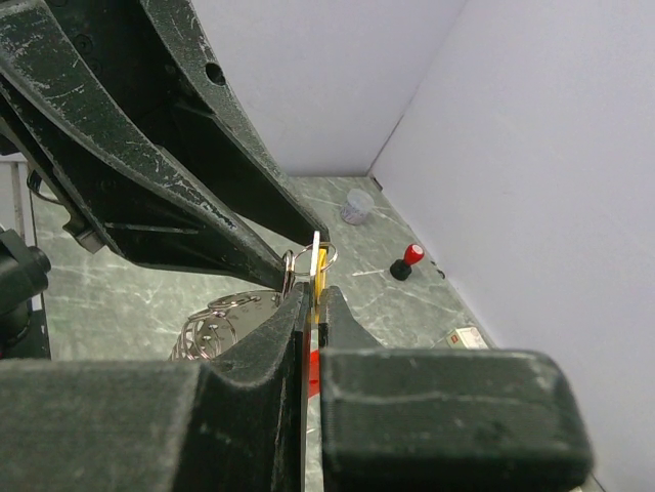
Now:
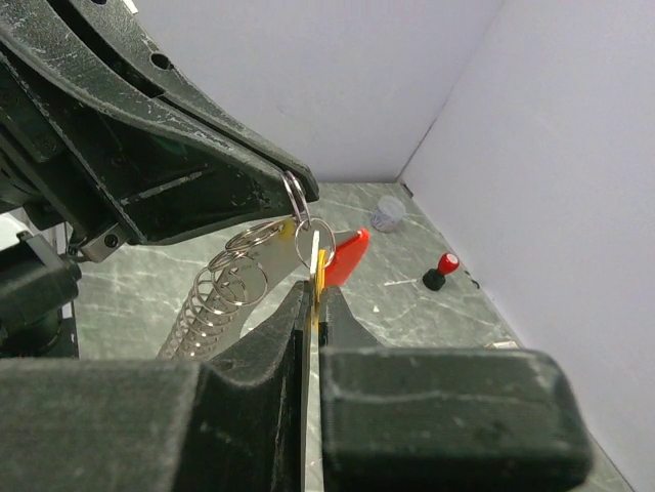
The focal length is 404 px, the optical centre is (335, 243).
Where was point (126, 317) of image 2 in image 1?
[97, 308]
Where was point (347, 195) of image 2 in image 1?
[317, 188]
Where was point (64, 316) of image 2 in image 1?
[34, 308]
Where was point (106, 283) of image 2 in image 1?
[77, 276]
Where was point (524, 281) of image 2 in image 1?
[485, 270]
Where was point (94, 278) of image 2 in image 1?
[64, 271]
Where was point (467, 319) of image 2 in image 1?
[432, 307]
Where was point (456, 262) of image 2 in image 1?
[421, 253]
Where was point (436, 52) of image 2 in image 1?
[402, 50]
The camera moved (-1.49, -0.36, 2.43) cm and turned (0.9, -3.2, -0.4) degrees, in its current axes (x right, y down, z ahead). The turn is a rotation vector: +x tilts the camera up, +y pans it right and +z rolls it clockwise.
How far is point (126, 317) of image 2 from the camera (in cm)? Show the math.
Match in image 1: (97, 308)
Lens distortion: small
Without the rotation = (97, 308) rotated by (-0.9, 3.2, 0.4) degrees = (125, 311)
Shift in y = 311 − 317 = -6 px, too small to triangulate
Depth by eye ≈ 51.5 cm
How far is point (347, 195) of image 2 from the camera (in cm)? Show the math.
Match in image 1: (317, 188)
Lens distortion: small
Without the rotation = (317, 188) rotated by (-0.9, 3.2, 0.4) degrees = (340, 194)
Shift in x = 340 − 347 = -7 px, too small to triangulate
Depth by eye ≈ 88.4 cm
